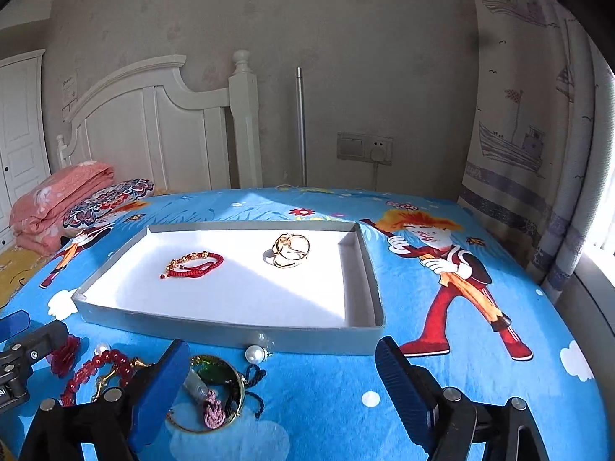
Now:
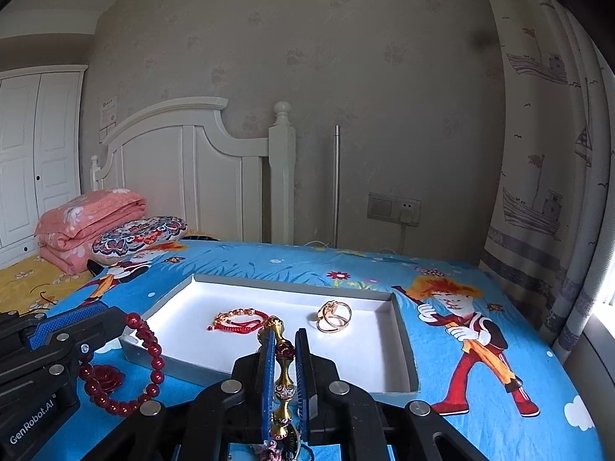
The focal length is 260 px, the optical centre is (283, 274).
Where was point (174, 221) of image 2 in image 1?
[141, 183]
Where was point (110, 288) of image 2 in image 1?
[74, 256]
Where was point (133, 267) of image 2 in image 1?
[96, 232]
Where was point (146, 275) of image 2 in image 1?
[107, 237]
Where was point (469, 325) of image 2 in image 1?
[446, 257]
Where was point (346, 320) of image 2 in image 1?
[304, 253]
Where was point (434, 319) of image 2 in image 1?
[406, 250]
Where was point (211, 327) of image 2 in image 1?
[163, 275]
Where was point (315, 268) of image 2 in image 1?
[277, 207]
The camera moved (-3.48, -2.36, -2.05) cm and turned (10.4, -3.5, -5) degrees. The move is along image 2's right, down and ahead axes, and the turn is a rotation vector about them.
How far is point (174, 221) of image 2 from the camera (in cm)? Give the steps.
In image 1: (141, 183)
Lens distortion: too large to triangulate
Depth ~ 87.4 cm
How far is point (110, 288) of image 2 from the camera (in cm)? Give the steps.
In image 1: (74, 256)
Lens distortion: too large to triangulate
Depth ~ 39.4 cm
